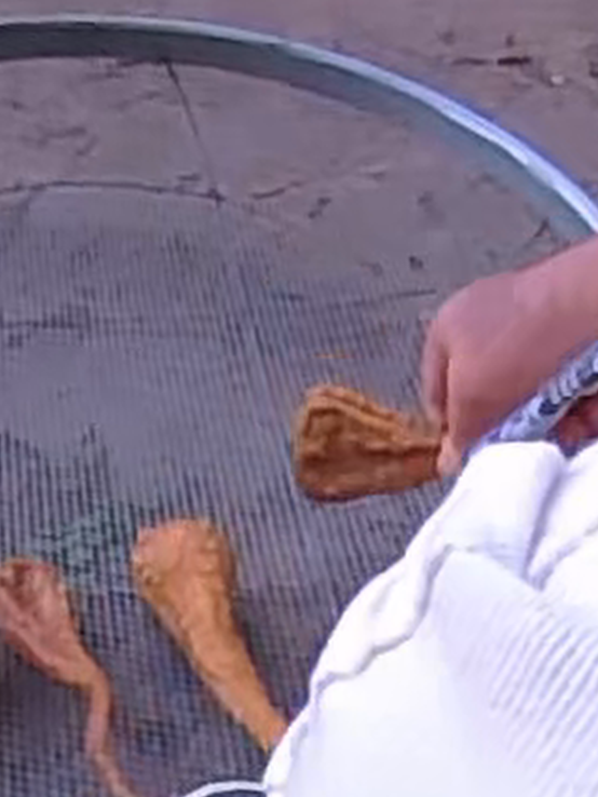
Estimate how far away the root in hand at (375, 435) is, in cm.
61.2
